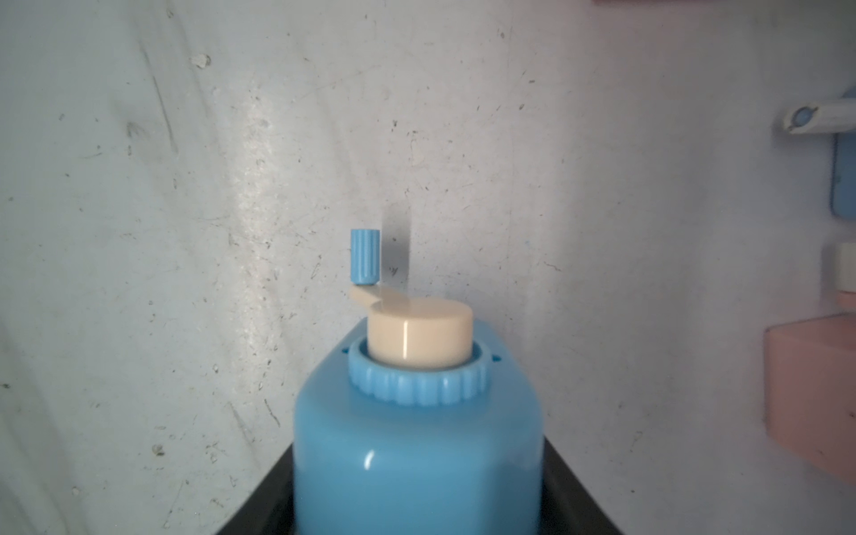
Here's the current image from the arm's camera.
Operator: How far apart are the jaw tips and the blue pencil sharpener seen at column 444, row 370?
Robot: 4.2 centimetres
